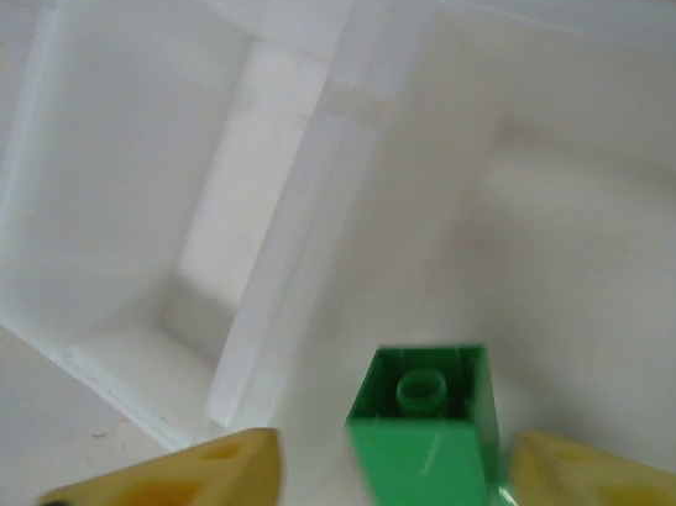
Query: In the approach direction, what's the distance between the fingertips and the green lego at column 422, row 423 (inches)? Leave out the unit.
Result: 0.5
